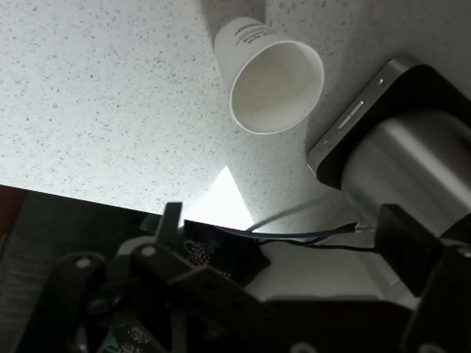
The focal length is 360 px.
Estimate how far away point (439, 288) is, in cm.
9.0
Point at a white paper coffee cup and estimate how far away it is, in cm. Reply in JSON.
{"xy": [271, 66], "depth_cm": 32.9}
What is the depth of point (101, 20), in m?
0.299
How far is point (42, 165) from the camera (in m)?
0.377
